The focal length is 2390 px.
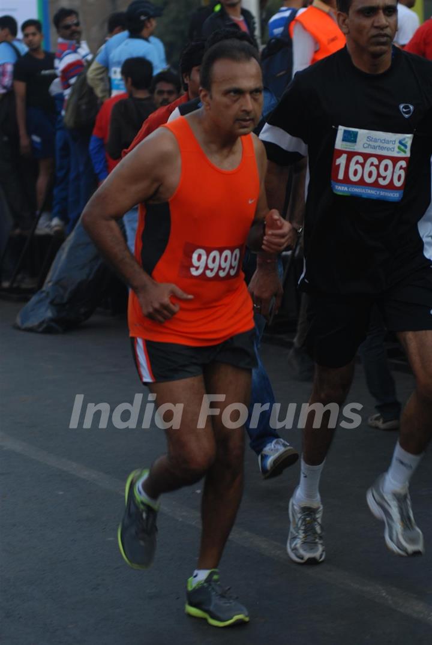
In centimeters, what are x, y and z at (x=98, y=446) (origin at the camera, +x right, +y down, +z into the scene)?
(-61, 65, 1246)

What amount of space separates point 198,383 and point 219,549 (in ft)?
1.93

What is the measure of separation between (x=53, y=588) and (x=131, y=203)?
1.59 meters

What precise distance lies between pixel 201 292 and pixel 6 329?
12.2m

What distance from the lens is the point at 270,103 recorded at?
13.9 meters

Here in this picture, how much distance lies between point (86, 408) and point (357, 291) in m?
5.73

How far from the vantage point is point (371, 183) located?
8.42 metres

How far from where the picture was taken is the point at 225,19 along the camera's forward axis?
19.0 metres

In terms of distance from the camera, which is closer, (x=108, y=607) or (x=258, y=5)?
(x=108, y=607)

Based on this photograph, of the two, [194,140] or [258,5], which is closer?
[194,140]

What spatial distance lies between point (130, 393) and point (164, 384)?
720cm

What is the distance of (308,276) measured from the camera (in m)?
8.93

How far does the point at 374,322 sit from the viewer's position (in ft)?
42.1

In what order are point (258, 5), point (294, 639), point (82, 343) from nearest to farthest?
point (294, 639), point (82, 343), point (258, 5)

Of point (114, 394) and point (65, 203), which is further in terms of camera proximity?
point (65, 203)

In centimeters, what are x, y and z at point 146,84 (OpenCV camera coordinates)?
(-54, -186, 1877)

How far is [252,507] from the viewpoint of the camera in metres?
10.4

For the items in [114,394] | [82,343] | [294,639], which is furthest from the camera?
[82,343]

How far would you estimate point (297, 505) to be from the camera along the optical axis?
30.1 ft

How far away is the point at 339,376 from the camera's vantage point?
8.87 meters

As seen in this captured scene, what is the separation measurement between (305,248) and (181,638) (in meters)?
1.91

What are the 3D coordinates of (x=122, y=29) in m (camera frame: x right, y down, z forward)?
(-0.88, -2.76, 22.48)

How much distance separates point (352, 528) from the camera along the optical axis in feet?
31.8
